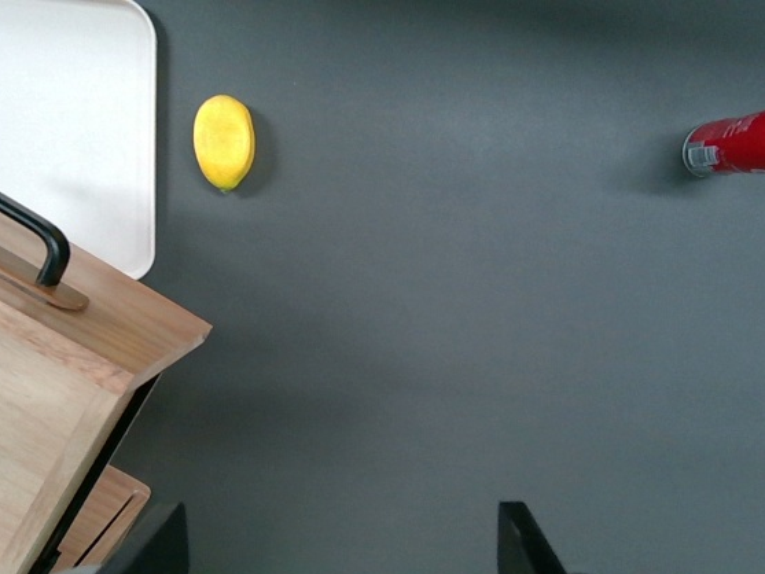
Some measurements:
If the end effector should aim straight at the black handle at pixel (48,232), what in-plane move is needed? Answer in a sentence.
It needs 16.6 centimeters left and 8.9 centimeters up.
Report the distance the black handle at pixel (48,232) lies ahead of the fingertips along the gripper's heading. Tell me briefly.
Something like 14.2 centimeters.
